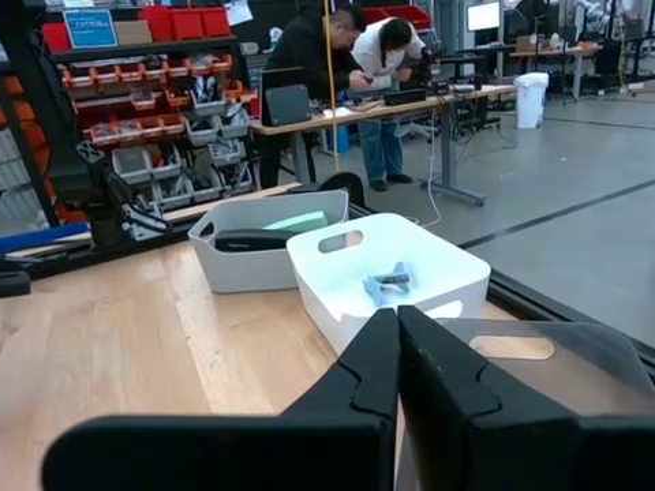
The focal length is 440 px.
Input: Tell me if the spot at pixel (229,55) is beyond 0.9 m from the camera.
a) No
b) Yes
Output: b) Yes
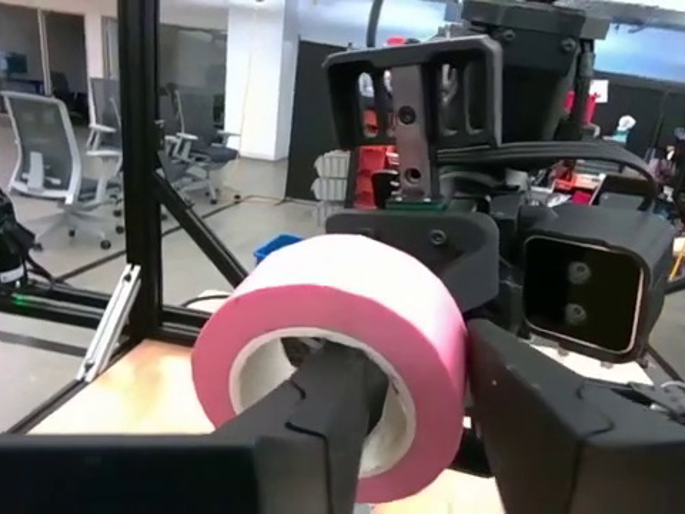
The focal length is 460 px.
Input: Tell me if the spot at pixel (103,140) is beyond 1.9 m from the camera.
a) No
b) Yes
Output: b) Yes
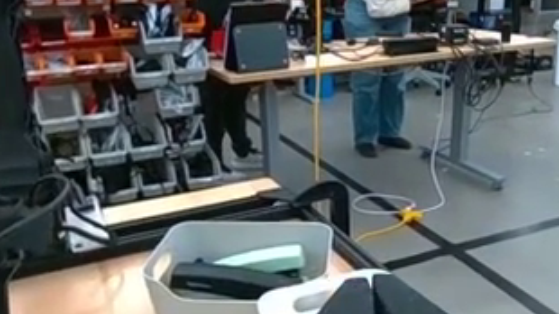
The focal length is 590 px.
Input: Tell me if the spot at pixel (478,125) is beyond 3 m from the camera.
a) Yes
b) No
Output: a) Yes
